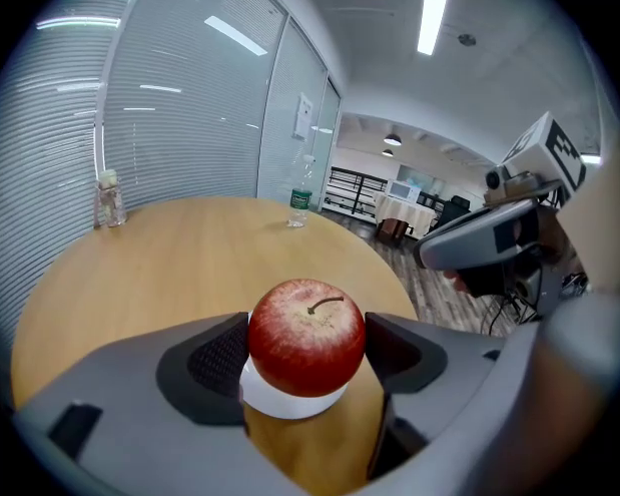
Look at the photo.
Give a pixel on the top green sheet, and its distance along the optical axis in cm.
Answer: no top green sheet in view
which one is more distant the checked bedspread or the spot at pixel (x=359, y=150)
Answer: not in frame
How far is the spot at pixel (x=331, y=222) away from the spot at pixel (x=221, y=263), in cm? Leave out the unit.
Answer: 43.1
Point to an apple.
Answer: (x=305, y=337)
